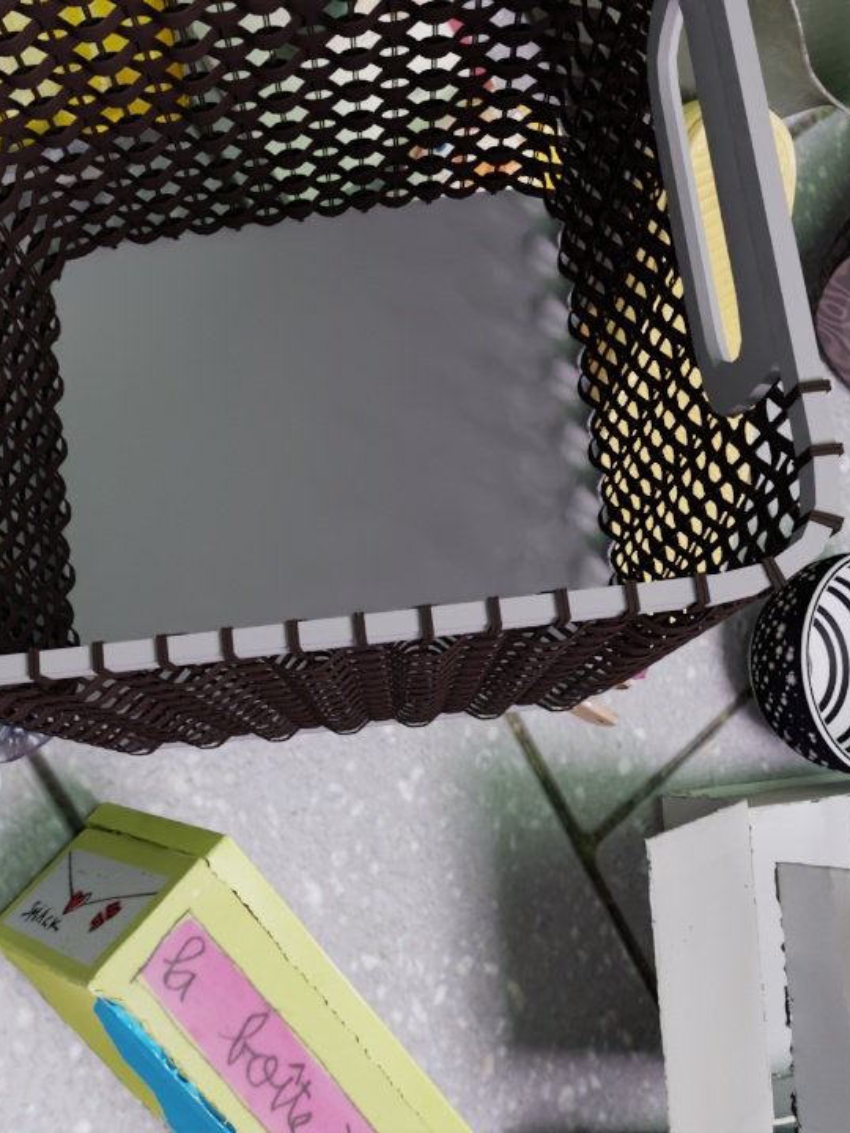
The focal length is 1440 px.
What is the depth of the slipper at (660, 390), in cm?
73.4
